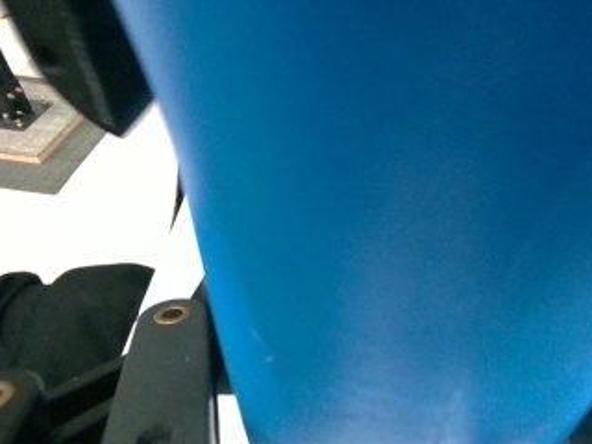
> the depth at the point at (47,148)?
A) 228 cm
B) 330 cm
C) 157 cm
C
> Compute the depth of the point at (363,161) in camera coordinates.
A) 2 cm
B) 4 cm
B
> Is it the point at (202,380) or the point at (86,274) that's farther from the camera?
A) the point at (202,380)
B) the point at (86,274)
B
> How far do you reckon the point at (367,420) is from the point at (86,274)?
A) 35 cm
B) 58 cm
A
